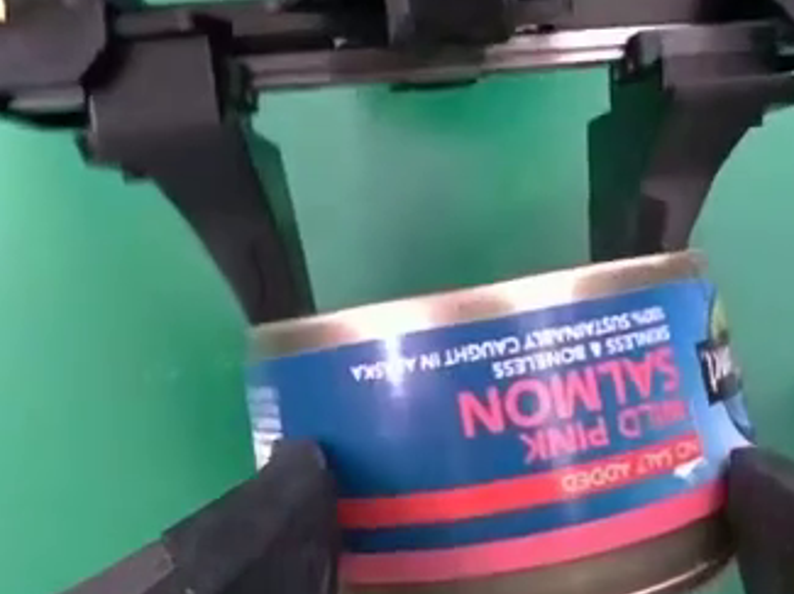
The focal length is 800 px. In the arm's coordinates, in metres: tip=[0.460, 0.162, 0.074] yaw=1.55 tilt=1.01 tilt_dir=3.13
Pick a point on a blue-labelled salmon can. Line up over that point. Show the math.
Blue-labelled salmon can: at (492, 416)
Going straight down, the gripper lands at: (539, 469)
Error right in the picture ≈ -0.007 m
Error up in the picture ≈ -0.002 m
Picture right, in the arm's axes = (cos(yaw), sin(yaw)) = (cos(1.55), sin(1.55)) = (0.021, 1.000)
Picture up, in the arm's axes = (-sin(yaw), cos(yaw)) = (-1.000, 0.021)
Move = error right × picture right + error up × picture up = -0.007 × (0.021, 1.000) + (-0.002) × (-1.000, 0.021) = (0.002, -0.007) m
New position = tip + move = (0.460, 0.162) + (0.002, -0.007) = (0.462, 0.155) m
Distance to move = √(0.002² + (-0.007)²) = 0.007 m
Lined up before moving (within 0.02 m)? 0.007 < 0.02, so yes
